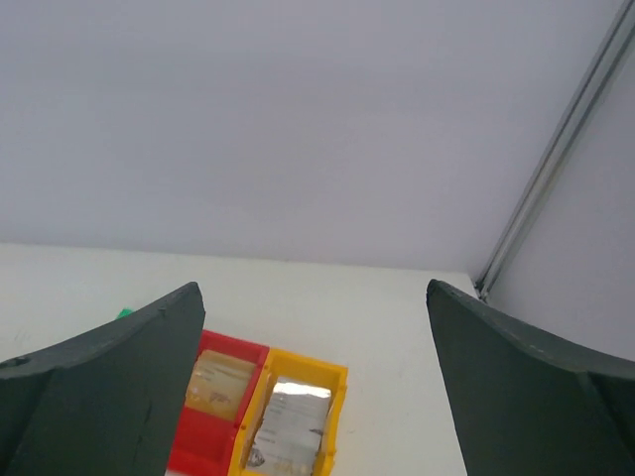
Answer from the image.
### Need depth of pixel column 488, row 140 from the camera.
0.654 m

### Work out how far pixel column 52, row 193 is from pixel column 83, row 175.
0.085 m

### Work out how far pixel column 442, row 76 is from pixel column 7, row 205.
0.822 m

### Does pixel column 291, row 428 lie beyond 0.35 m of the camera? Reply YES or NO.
YES

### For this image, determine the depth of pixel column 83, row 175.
0.695 m

